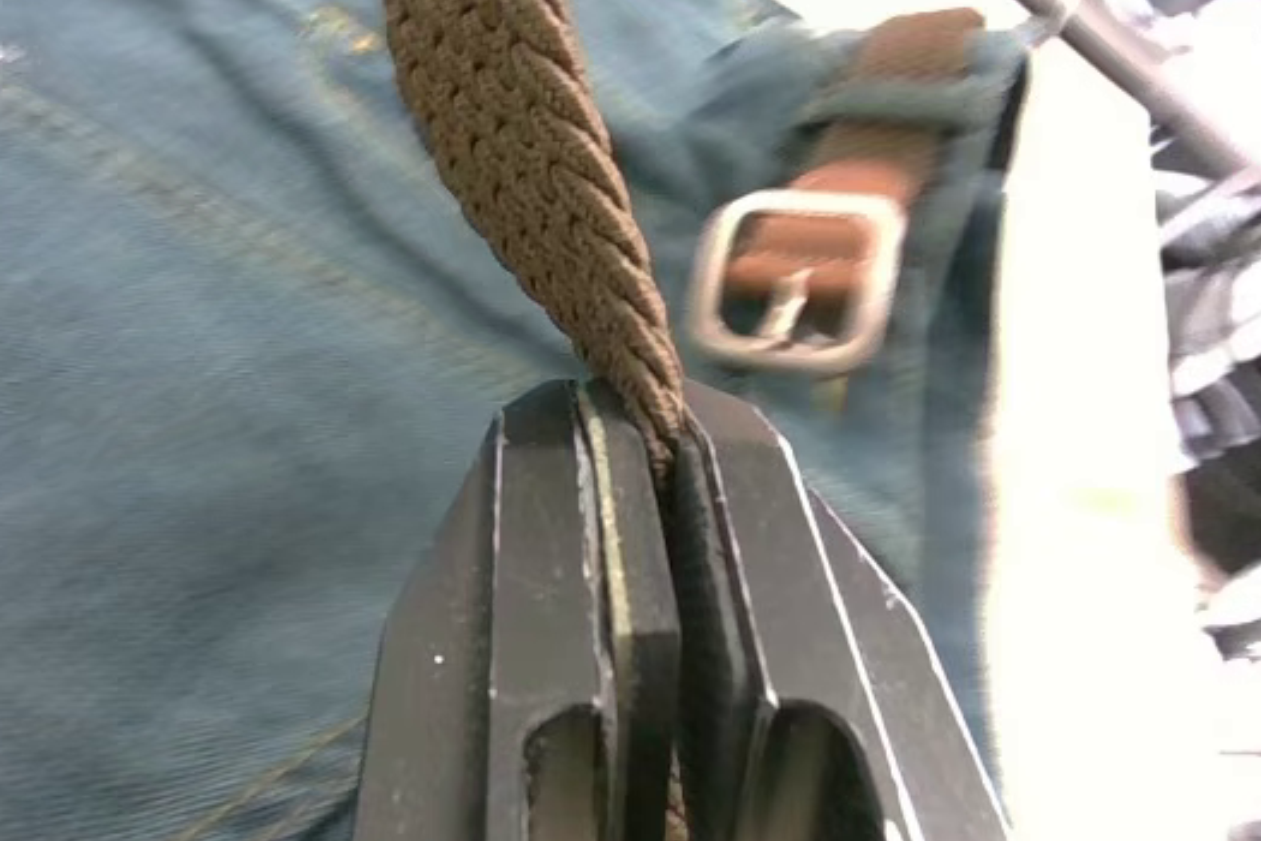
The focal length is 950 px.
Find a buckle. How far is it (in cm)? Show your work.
Position in the image: (774, 347)
Opposite edges: (695, 268), (893, 291)
Size in pixels = √((893 - 695)² + (291 - 268)²) = 199 px
Physical size ≈ 4.6 cm
Depth = focal length × physical size / size in pixels = 950 × 4.6 / 199 = 22.0 cm
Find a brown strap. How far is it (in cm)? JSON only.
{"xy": [863, 157], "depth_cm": 25.3}
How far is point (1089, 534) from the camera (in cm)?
28.3
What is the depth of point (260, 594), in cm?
14.3
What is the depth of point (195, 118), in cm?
19.5
